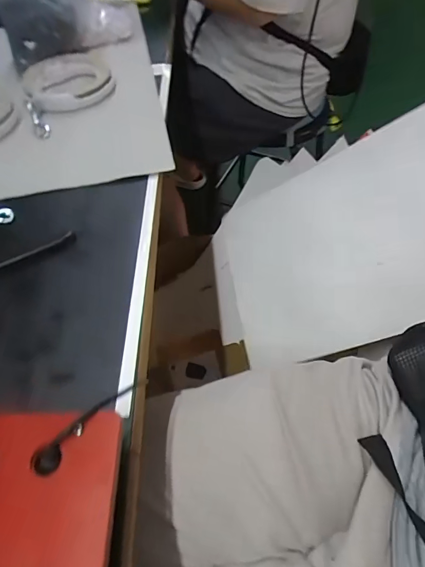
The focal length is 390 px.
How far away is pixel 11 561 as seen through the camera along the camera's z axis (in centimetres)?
20.1

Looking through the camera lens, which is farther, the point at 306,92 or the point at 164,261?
the point at 164,261

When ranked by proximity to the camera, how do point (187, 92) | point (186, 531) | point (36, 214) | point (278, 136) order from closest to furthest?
point (186, 531)
point (36, 214)
point (187, 92)
point (278, 136)

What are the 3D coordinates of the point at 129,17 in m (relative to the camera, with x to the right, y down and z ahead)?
(-0.140, -0.447, 0.655)

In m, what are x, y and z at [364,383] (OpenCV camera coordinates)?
(0.161, 0.106, 0.412)

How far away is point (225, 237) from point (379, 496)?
2.299 feet

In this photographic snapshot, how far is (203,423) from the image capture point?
377mm

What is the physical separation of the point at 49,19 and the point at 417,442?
0.720 m

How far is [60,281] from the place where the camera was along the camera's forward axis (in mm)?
360

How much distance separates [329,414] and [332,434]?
18mm

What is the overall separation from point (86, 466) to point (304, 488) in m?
0.212

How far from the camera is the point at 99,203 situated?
426mm

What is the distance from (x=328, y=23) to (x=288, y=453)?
0.840 metres

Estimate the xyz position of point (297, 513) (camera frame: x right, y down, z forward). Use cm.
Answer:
(7.6, 20.4, 34.6)

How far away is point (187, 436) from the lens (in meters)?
0.369

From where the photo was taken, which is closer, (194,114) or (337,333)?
(337,333)

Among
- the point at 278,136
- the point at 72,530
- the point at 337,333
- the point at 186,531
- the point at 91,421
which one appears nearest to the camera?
the point at 72,530

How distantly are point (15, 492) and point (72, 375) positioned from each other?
9.8 cm

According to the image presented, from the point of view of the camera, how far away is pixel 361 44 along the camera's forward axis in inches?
35.31

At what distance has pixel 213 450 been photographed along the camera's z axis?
1.186 ft

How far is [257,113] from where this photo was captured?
0.886 metres

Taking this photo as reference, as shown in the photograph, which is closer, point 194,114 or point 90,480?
point 90,480

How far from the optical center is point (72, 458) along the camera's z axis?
23.2 centimetres
